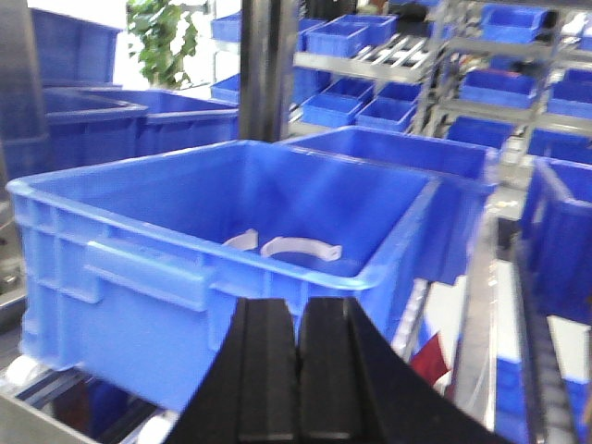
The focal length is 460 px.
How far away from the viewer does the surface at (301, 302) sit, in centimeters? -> 30.0
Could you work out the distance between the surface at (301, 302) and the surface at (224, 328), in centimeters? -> 6.8
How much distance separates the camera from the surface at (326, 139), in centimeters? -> 98.5
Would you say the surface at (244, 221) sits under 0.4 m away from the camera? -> No.
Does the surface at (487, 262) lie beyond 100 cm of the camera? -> No.
